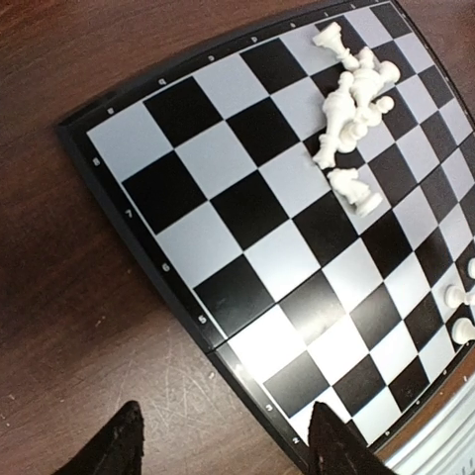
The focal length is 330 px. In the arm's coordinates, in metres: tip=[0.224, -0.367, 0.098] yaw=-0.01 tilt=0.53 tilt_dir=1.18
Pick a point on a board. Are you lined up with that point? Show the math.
Board: pixel (310, 301)
Spot straight below the gripper: (193, 351)
Gap right in the picture ≈ 0.061 m
Gap up in the picture ≈ 0.029 m
Picture right, in the arm's axes = (cos(yaw), sin(yaw)) = (cos(-0.01), sin(-0.01)) = (1.000, -0.010)
Picture up, in the arm's axes = (-sin(yaw), cos(yaw)) = (0.010, 1.000)
Move = gap right · picture right + gap up · picture up = 0.061 · (1.000, -0.010) + 0.029 · (0.010, 1.000) = (0.061, 0.028) m
New position = tip + move = (0.224, -0.367) + (0.061, 0.028) = (0.285, -0.339) m
Distance to move = √(0.061² + 0.028²) = 0.067 m
Lined up (within 0.02 m)? 0.067 ≥ 0.02, so no
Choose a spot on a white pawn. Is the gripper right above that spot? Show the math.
White pawn: pixel (455, 296)
Spot straight below the gripper: (193, 351)
Gap right in the picture ≈ 0.177 m
Gap up in the picture ≈ 0.026 m
Picture right, in the arm's axes = (cos(yaw), sin(yaw)) = (cos(-0.01), sin(-0.01)) = (1.000, -0.010)
Picture up, in the arm's axes = (-sin(yaw), cos(yaw)) = (0.010, 1.000)
Move = gap right · picture right + gap up · picture up = 0.177 · (1.000, -0.010) + 0.026 · (0.010, 1.000) = (0.177, 0.024) m
New position = tip + move = (0.224, -0.367) + (0.177, 0.024) = (0.401, -0.343) m
Distance to move = √(0.177² + 0.024²) = 0.179 m
Lined up (within 0.02 m)? 0.179 ≥ 0.02, so no
